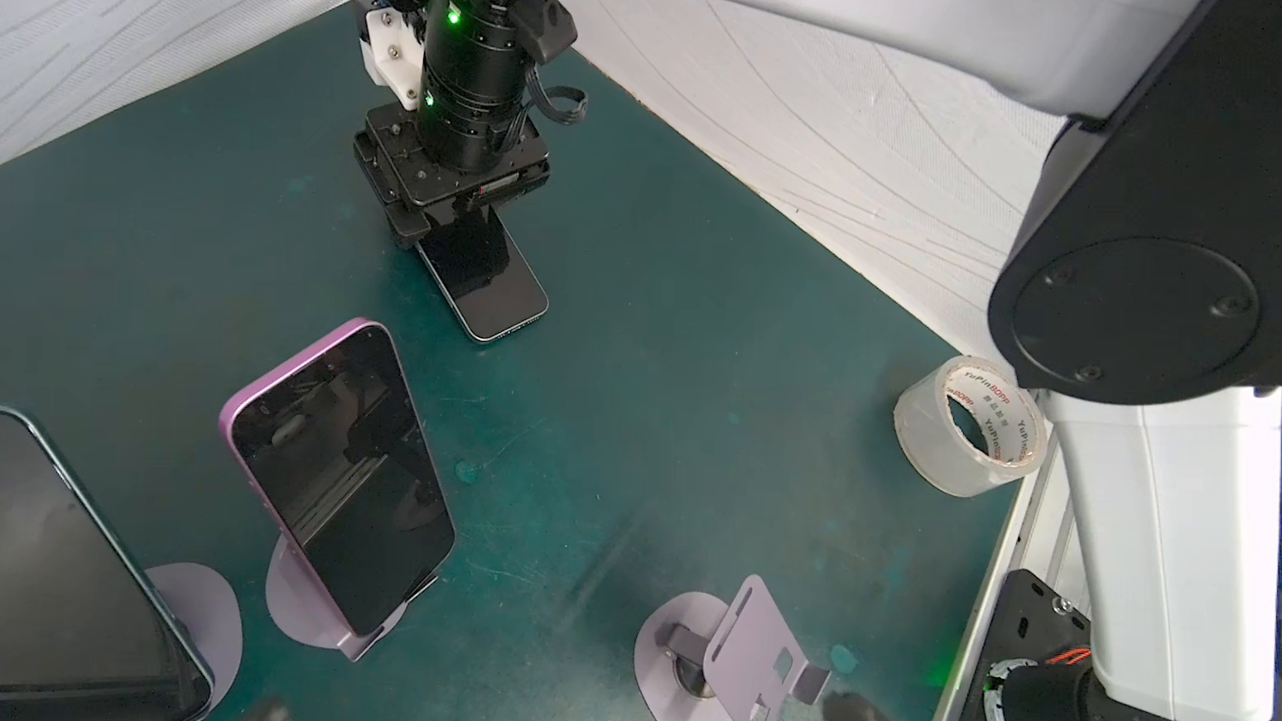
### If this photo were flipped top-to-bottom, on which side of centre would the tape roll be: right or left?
Right.

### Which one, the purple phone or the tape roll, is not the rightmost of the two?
The purple phone.

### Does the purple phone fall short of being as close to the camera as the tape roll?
No.

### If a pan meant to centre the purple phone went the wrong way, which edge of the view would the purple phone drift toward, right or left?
Left.

